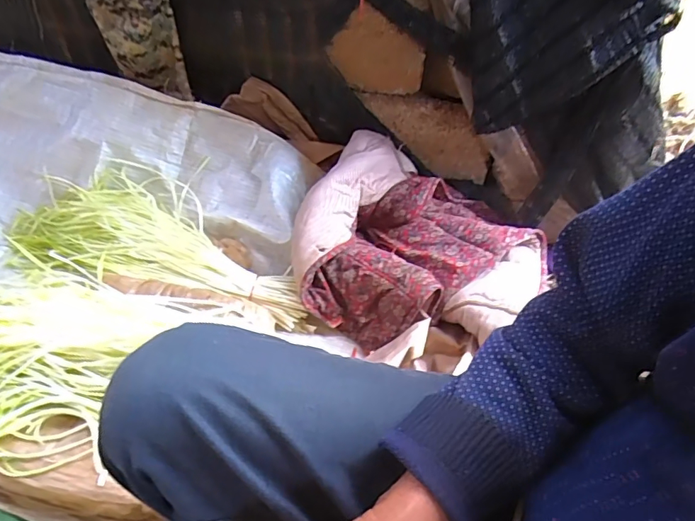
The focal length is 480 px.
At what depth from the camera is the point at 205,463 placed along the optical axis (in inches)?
12.62

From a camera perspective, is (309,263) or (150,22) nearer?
(309,263)

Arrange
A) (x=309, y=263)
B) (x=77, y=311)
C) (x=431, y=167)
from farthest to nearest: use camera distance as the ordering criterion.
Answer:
(x=431, y=167), (x=309, y=263), (x=77, y=311)

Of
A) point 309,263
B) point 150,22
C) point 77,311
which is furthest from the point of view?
point 150,22

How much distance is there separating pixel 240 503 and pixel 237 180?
2.458ft

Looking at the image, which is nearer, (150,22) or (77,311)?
(77,311)

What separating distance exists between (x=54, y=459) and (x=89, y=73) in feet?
2.403

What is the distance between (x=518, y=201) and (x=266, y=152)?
568mm

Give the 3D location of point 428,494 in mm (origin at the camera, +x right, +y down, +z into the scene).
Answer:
(53, 155, 306)

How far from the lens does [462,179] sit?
1.118 meters

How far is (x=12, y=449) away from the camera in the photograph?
0.617 meters

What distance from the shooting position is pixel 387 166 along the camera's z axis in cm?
100.2

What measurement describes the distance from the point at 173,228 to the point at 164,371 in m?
0.614

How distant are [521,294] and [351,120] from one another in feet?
1.663

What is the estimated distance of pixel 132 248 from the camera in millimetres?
868

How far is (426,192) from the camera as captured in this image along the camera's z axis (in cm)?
95.2

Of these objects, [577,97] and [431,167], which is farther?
[431,167]

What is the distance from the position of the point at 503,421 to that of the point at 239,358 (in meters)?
0.195

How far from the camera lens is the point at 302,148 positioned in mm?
1062

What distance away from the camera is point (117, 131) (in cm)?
95.0

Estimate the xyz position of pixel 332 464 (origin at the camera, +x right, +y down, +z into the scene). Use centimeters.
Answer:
(-1.1, 14.8, 33.6)

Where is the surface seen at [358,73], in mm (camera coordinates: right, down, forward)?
(22, -373, 996)

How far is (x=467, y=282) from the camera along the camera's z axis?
2.760 ft
